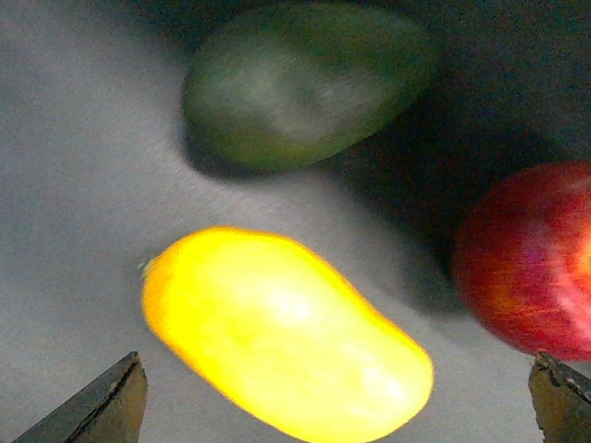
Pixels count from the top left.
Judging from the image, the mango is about 110 mm long.
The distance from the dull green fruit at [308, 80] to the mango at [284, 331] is 83 mm.
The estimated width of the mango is 63 mm.
